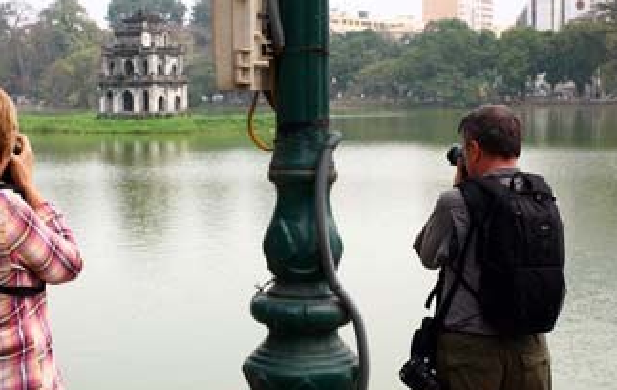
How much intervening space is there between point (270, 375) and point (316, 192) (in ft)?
1.22

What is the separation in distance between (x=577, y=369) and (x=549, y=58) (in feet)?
191

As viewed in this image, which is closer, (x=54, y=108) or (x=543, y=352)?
(x=543, y=352)

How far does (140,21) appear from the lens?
54378mm

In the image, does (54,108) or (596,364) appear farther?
(54,108)

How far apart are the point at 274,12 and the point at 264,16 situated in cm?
2

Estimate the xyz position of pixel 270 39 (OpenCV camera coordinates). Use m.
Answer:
(-0.08, -0.31, 2.31)

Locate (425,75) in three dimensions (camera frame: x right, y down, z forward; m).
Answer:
(6.66, -6.85, 67.13)

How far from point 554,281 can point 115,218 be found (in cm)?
1463

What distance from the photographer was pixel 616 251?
13540mm

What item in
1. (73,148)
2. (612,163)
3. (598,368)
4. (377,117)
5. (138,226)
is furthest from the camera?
(377,117)

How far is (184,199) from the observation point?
19622 millimetres

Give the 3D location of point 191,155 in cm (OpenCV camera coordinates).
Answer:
(-329, -111, 3263)

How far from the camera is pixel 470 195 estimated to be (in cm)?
293

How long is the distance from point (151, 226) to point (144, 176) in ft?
29.3

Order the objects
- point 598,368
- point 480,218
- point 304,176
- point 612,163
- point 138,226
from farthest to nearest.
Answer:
point 612,163 → point 138,226 → point 598,368 → point 480,218 → point 304,176

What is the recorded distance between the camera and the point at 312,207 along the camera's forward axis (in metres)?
2.30

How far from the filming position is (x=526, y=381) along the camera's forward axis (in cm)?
297

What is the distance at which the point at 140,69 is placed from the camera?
53982mm

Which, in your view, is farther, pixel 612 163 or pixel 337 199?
pixel 612 163

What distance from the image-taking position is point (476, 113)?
3029mm

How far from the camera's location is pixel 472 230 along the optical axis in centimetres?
293

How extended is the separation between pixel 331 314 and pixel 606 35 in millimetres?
62829
